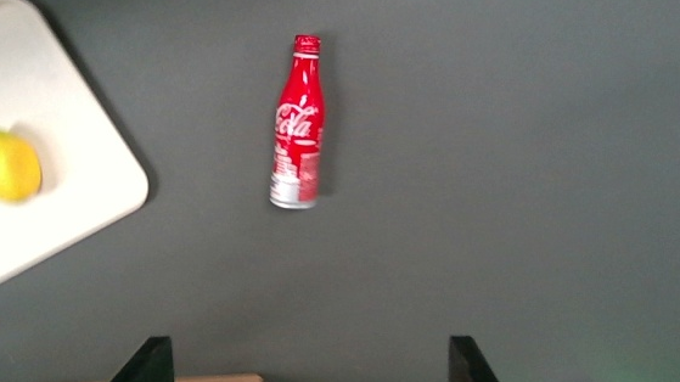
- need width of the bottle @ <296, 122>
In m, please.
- 0.051 metres
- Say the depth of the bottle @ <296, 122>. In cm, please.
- 48.3 centimetres
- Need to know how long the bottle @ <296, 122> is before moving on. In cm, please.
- 18.4 centimetres
